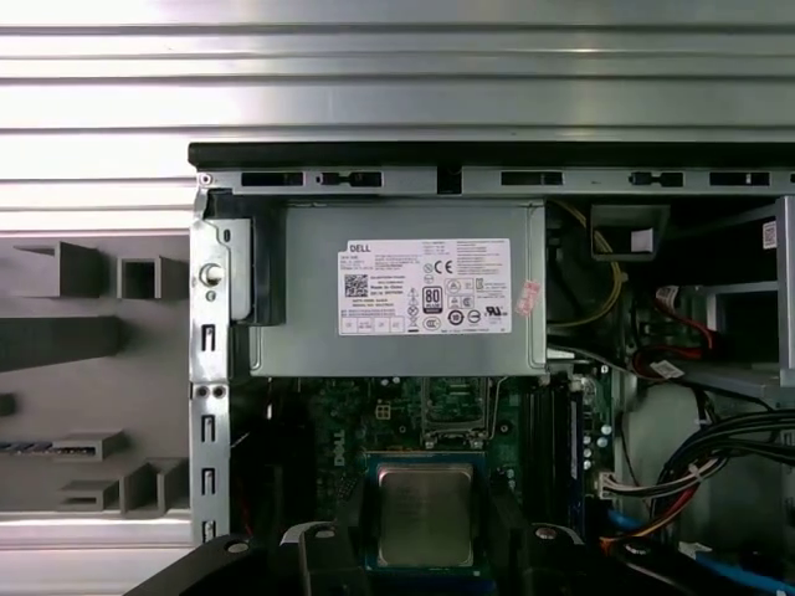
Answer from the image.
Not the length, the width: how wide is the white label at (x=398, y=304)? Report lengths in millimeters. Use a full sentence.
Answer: To grasp the white label at (x=398, y=304), the gripper must open about 42mm.
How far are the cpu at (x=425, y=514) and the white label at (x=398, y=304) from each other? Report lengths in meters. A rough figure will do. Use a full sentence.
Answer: A straight line from the cpu at (x=425, y=514) to the white label at (x=398, y=304) would be 0.10m long.
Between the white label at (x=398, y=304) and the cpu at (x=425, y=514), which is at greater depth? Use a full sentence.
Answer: Between the white label at (x=398, y=304) and the cpu at (x=425, y=514), the more distant from the lens is the white label.
